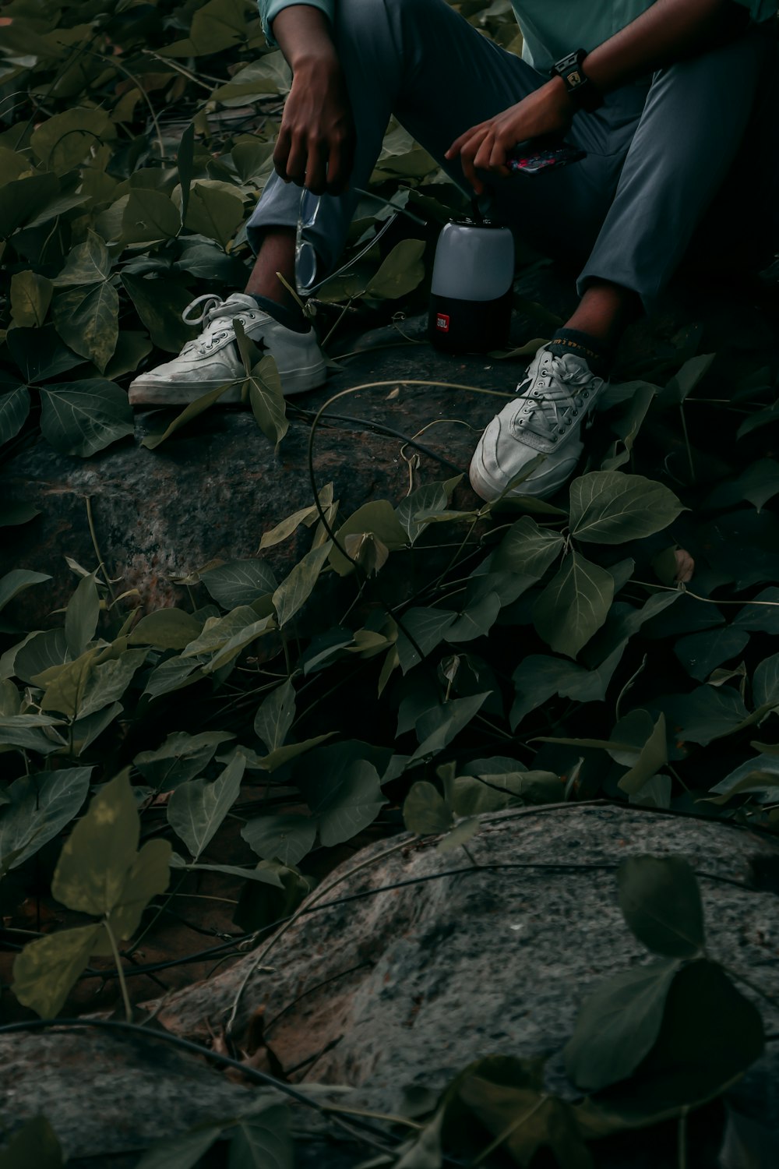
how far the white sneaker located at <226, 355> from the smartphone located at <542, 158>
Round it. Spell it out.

fifty-one centimetres

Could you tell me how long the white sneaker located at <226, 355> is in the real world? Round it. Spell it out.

twenty-six centimetres

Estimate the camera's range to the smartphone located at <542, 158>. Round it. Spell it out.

two hundred fourteen centimetres

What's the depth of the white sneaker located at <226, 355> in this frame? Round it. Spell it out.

two hundred fifteen centimetres

